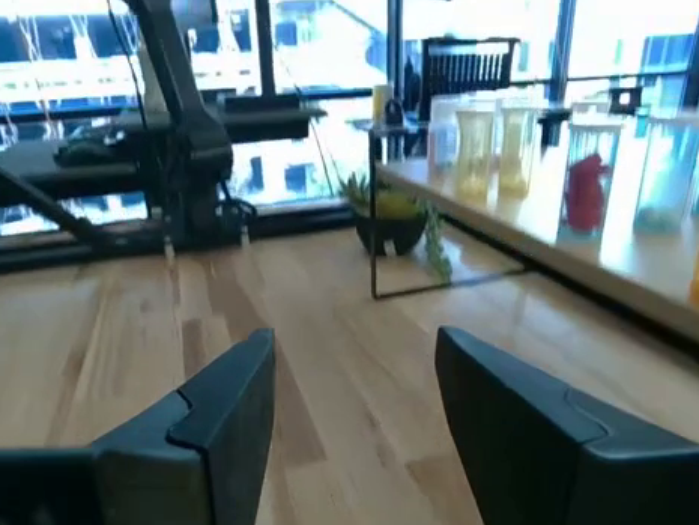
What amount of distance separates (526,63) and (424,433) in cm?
404.6

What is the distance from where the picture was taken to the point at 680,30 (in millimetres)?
4068

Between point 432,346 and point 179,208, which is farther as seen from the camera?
point 179,208

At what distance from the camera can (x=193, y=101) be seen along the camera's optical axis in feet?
2.124

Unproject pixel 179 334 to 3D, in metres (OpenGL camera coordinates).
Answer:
(-0.167, -0.071, -0.469)

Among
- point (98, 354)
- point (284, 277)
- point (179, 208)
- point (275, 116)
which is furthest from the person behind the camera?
point (275, 116)

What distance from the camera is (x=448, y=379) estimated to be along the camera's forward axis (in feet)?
0.329

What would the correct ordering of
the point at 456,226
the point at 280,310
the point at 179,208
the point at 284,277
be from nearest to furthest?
1. the point at 280,310
2. the point at 284,277
3. the point at 179,208
4. the point at 456,226

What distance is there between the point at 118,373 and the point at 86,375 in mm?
27

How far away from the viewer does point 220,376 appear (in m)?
0.078

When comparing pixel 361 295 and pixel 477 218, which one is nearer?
pixel 477 218

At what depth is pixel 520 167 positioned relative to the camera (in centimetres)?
36.8

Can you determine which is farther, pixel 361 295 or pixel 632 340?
pixel 361 295

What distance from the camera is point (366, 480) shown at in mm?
302

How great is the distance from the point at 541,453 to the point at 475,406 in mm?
20

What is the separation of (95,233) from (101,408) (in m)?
0.347

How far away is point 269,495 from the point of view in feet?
0.955

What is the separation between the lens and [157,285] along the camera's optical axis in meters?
0.576

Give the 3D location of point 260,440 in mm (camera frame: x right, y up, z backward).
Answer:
(-16, -32, -86)

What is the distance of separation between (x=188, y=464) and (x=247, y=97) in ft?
3.837

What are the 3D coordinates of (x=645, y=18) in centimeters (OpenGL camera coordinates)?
(232.1, 191.8, -395.9)

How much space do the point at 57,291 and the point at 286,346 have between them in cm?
32.1

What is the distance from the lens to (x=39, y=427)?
0.343 meters
